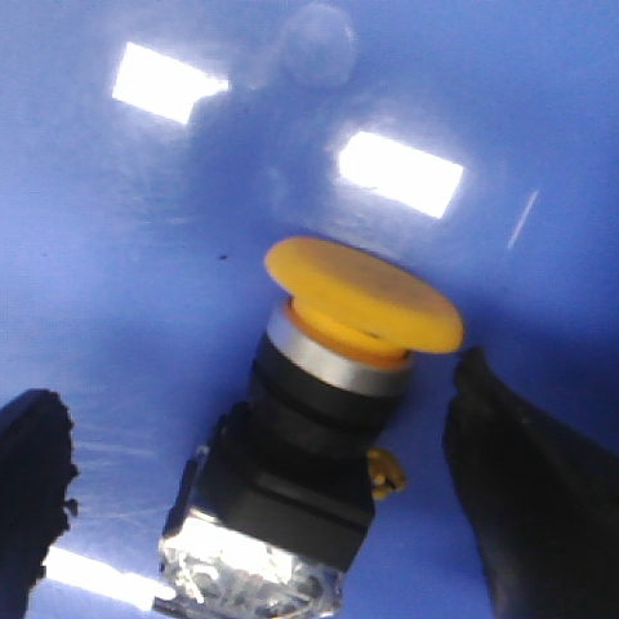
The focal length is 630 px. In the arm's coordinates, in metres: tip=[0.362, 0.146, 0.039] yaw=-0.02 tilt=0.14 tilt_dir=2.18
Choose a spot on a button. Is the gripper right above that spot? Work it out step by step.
Button: at (328, 413)
Going straight down, the gripper lands at: (256, 451)
Offset right in the picture ≈ 0.013 m
Offset up in the picture ≈ 0.010 m
Picture right, in the arm's axes = (cos(yaw), sin(yaw)) = (cos(-0.02), sin(-0.02)) = (1.000, -0.020)
Picture up, in the arm's axes = (-sin(yaw), cos(yaw)) = (0.020, 1.000)
Move = offset right · picture right + offset up · picture up = 0.013 · (1.000, -0.020) + 0.010 · (0.020, 1.000) = (0.013, 0.010) m
Target = tip + move = (0.362, 0.146) + (0.013, 0.010) = (0.375, 0.156) m
Distance to move = √(0.013² + 0.010²) = 0.016 m
Lined up (within 0.02 m)? 0.016 < 0.02, so yes
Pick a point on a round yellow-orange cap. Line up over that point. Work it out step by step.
Round yellow-orange cap: at (360, 294)
Going straight down, the gripper lands at: (256, 451)
Offset right in the picture ≈ 0.017 m
Offset up in the picture ≈ 0.032 m
Picture right, in the arm's axes = (cos(yaw), sin(yaw)) = (cos(-0.02), sin(-0.02)) = (1.000, -0.020)
Picture up, in the arm's axes = (-sin(yaw), cos(yaw)) = (0.020, 1.000)
Move = offset right · picture right + offset up · picture up = 0.017 · (1.000, -0.020) + 0.032 · (0.020, 1.000) = (0.018, 0.032) m
Target = tip + move = (0.362, 0.146) + (0.018, 0.032) = (0.380, 0.178) m
Distance to move = √(0.018² + 0.032²) = 0.037 m
Lined up before the move (within 0.02 m)? 0.037 ≥ 0.02, so no
